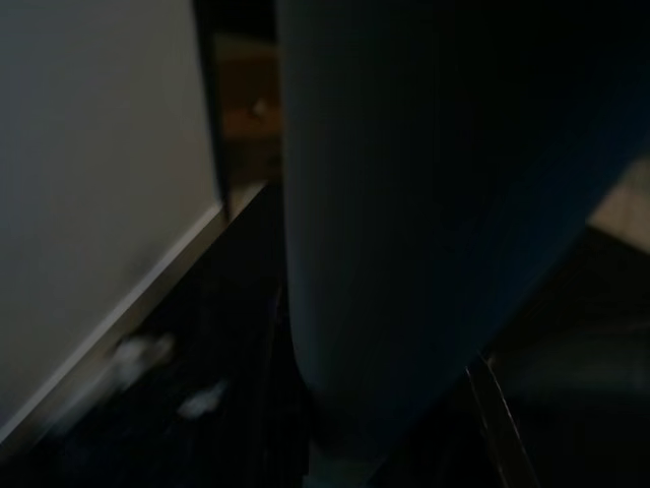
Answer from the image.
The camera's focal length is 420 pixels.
Depth to the point at column 55, row 371, please.
a) 43.0in b) 16.5in c) 10.2in d) 26.6in
-> d)
closest to cam between the point at column 429, row 295 and the point at column 195, row 227?
a) the point at column 429, row 295 b) the point at column 195, row 227
-> a)
Which is the more distant of the point at column 535, row 136 and the point at column 152, row 310?
a) the point at column 152, row 310 b) the point at column 535, row 136
-> a)
Give me the direct distance from the point at column 474, row 43 to the point at column 152, row 310.
a) 67.1in b) 126.6in c) 238.9in d) 35.5in
-> d)
Given the point at column 474, row 43 and the point at column 198, row 41, return the one closer to the camera.
a) the point at column 198, row 41 b) the point at column 474, row 43
-> b)
How much distance lies between the point at column 55, row 371 and the point at column 429, row 295, point to point?
a) 60.5in b) 31.5in
-> b)
How far would I have to move to get from the point at column 195, row 227 to the point at column 198, row 41 in a straight line?
a) 15.0in b) 53.8in c) 28.4in
-> a)
